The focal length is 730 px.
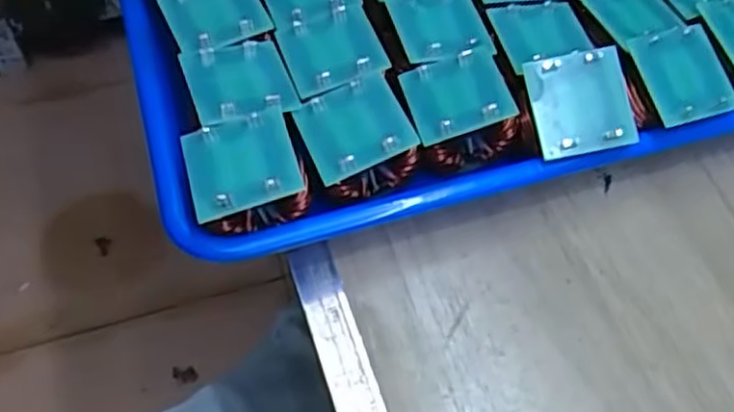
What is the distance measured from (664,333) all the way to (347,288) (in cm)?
14.4

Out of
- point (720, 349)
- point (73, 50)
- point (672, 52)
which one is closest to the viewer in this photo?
point (720, 349)

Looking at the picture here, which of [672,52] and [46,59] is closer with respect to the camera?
[672,52]

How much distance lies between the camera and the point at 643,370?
310 mm

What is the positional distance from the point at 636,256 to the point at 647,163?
2.35 inches

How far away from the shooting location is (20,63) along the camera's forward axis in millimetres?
1474

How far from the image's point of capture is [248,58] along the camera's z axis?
35.6 cm

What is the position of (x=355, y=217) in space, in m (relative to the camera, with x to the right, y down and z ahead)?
(-0.005, 0.005, 0.324)

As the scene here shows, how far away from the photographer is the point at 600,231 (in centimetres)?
35.0

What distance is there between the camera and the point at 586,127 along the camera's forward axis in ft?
1.087

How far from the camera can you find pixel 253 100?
1.104 feet

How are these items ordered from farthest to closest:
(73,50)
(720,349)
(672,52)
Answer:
(73,50) → (672,52) → (720,349)

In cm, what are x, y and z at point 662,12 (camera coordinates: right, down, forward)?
(15.4, -10.2, 37.7)

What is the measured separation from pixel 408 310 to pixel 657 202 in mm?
140

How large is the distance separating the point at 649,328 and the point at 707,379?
0.105 feet

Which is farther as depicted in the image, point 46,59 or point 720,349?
point 46,59

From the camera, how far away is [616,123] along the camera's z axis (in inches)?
12.96

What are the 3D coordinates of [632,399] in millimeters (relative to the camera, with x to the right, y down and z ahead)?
(113, 82, 302)

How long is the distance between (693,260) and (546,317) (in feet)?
0.262

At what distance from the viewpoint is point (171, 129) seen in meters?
0.347

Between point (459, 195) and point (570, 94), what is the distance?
70 millimetres

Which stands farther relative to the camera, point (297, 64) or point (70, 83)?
point (70, 83)

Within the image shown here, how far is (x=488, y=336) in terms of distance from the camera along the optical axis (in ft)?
1.048
